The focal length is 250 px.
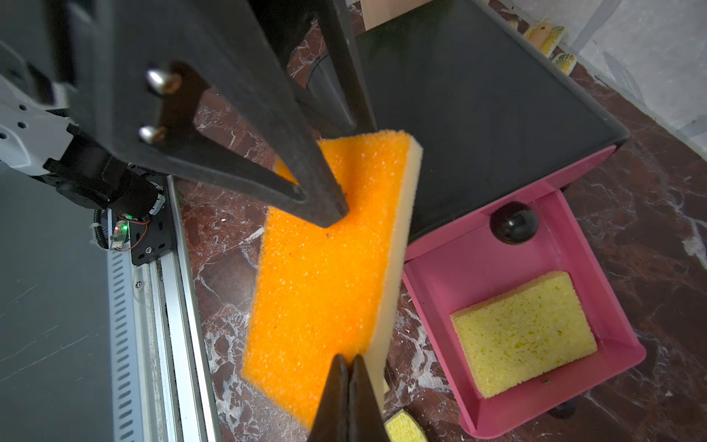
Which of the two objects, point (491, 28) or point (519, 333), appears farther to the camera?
point (519, 333)

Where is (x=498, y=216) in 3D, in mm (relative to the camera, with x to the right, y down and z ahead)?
(113, -5, 183)

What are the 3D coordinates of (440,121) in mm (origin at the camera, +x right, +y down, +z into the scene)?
(73, -72, 189)

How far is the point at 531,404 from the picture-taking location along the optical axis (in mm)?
222

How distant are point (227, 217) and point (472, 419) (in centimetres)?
39.9

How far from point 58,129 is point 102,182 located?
0.067 m

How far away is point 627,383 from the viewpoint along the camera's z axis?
263 millimetres

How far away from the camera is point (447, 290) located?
10.32 inches

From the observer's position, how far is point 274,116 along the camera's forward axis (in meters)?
0.067

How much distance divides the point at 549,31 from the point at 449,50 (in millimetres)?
356

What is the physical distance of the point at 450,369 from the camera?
0.231 metres

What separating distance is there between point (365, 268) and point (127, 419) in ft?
1.406

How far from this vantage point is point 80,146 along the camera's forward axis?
30.8 centimetres

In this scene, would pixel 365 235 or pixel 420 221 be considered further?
pixel 420 221

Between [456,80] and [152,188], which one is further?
[152,188]

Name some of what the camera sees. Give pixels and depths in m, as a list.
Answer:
- drawer [459,268]: 0.264 m

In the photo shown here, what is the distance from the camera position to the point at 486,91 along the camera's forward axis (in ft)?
0.629

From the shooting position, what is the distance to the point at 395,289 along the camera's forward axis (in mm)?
93
